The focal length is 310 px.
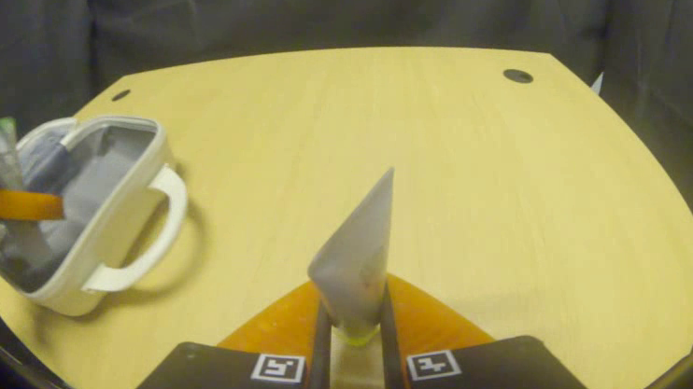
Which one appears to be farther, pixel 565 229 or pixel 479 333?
pixel 565 229

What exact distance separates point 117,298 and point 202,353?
9.37 inches

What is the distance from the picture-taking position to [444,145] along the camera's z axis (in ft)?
1.108

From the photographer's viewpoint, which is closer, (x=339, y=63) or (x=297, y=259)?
(x=297, y=259)

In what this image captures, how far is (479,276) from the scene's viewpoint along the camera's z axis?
0.735 feet

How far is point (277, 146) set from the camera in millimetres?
361

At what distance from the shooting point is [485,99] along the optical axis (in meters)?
0.401

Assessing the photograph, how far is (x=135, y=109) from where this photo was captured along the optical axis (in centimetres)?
48.7

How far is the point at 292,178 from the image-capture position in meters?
0.320

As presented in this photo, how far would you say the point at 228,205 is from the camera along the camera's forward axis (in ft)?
0.982

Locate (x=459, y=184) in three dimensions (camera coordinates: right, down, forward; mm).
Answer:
(114, -11, 295)

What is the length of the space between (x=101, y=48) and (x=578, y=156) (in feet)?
4.254

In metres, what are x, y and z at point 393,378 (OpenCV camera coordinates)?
(0.014, 0.064, 0.076)

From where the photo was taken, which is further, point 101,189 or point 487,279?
point 101,189

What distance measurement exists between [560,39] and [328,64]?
2.057ft

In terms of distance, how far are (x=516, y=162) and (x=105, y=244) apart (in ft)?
1.404

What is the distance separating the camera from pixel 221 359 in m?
0.075

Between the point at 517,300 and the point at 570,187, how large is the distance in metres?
0.165

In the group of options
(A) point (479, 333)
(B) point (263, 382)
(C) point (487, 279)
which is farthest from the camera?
(C) point (487, 279)

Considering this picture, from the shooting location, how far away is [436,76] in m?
0.458

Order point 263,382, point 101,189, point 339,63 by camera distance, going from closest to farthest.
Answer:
point 263,382, point 101,189, point 339,63

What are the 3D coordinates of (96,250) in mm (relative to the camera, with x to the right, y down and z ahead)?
(-216, 62, 196)

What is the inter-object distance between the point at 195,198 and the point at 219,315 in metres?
0.154
